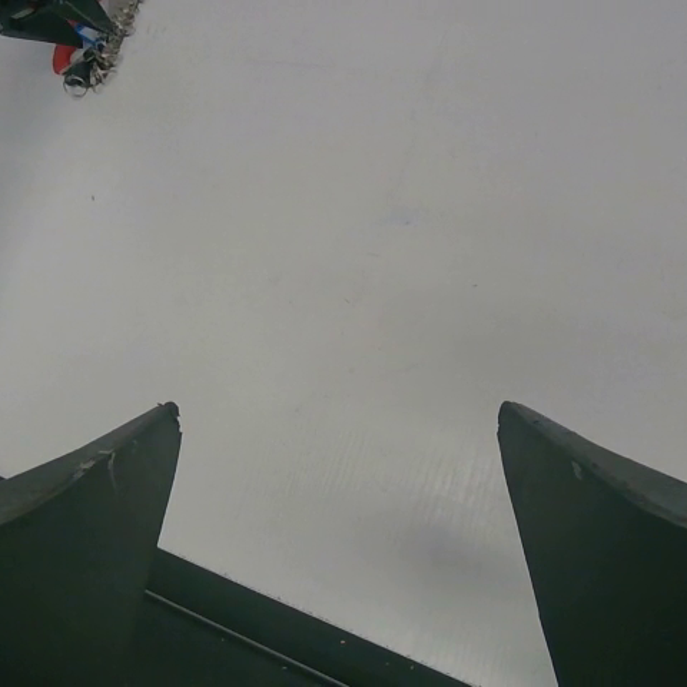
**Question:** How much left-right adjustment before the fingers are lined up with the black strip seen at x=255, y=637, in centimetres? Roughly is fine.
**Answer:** left: 6

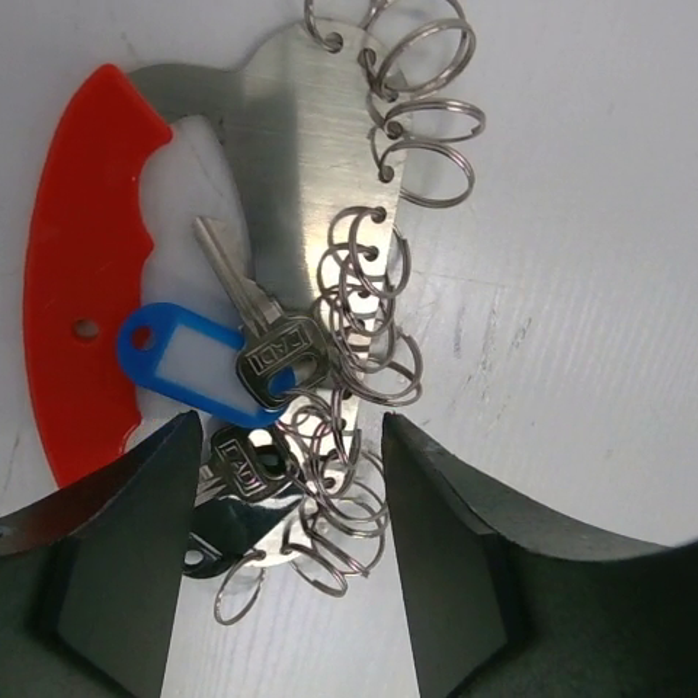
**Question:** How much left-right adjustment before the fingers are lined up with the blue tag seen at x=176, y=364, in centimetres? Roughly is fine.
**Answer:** left: 3

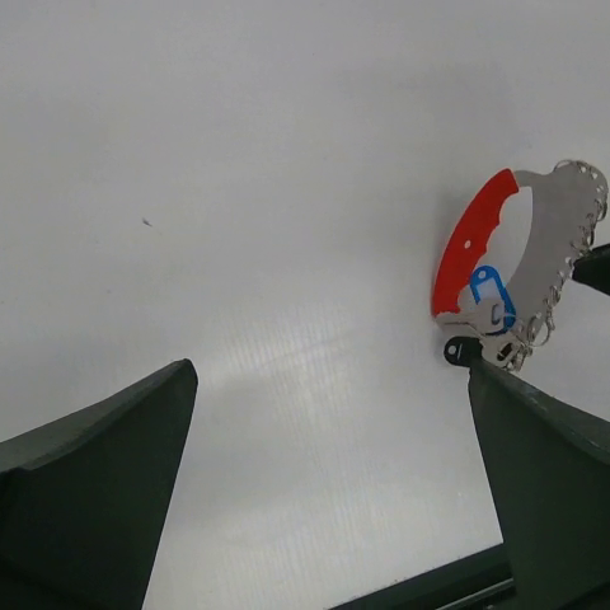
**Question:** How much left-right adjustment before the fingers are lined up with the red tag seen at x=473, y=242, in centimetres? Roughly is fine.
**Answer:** right: 10

